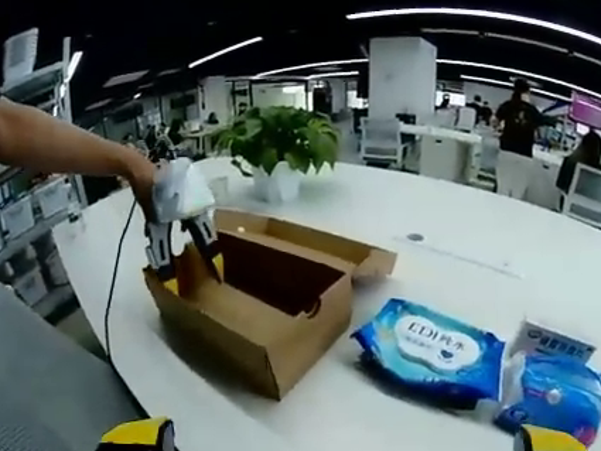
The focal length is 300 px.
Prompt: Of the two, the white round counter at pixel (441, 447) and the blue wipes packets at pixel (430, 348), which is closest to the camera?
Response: The white round counter is closer.

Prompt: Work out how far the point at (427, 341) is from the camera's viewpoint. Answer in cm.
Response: Maybe 30.7 cm.

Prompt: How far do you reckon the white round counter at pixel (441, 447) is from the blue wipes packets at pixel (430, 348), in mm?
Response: I'd say 117 mm.

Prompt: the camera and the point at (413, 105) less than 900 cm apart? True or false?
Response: true

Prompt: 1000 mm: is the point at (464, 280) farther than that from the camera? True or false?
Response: false

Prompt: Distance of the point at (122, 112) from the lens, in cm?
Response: 515.6 cm.

